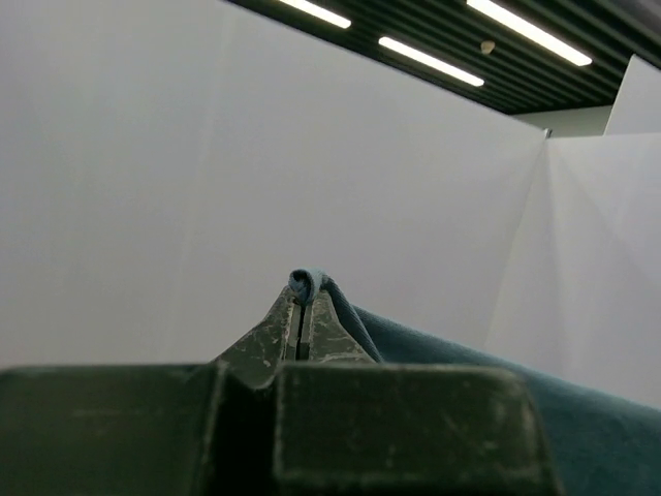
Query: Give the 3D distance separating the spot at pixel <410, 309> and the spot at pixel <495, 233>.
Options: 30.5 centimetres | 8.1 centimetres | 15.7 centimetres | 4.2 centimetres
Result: 30.5 centimetres
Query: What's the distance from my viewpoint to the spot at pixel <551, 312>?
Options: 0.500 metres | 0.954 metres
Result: 0.954 metres
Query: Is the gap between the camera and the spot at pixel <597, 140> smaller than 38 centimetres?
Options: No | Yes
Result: No
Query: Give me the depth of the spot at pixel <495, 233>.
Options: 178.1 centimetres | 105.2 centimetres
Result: 105.2 centimetres
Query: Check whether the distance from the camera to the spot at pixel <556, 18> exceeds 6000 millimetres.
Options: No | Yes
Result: No
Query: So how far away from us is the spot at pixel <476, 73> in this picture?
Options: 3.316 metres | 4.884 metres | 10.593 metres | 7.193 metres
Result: 3.316 metres
